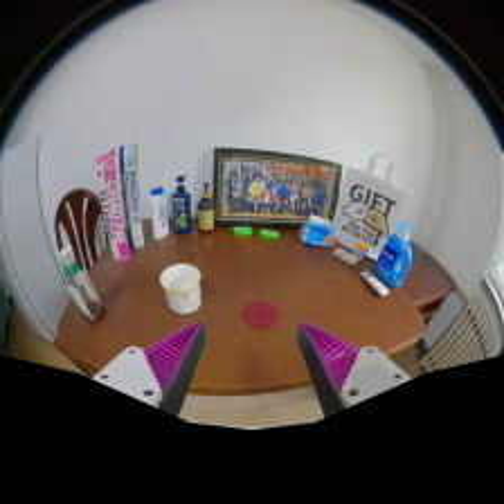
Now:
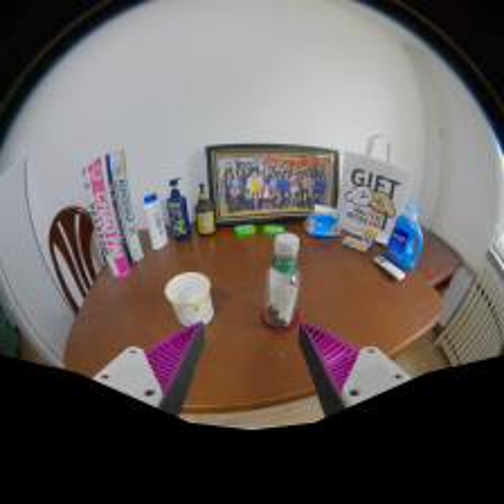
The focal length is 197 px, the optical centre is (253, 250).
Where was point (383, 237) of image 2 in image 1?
[374, 253]
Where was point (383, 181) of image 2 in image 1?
[380, 199]
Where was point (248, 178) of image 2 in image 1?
[251, 183]
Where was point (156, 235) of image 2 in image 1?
[158, 225]
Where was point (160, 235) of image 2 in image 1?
[162, 226]
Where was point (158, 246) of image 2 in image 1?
[159, 236]
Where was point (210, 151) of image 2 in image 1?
[217, 153]
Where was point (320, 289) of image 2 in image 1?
[303, 294]
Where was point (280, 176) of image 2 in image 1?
[281, 184]
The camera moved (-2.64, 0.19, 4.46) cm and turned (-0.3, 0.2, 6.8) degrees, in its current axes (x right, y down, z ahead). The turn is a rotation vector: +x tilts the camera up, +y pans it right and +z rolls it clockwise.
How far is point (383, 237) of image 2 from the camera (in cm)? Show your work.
In image 1: (374, 253)
Lens distortion: too large to triangulate
Depth ~ 68.7 cm
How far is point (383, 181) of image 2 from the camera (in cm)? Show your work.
In image 1: (380, 199)
Lens distortion: too large to triangulate
Depth ~ 60.6 cm
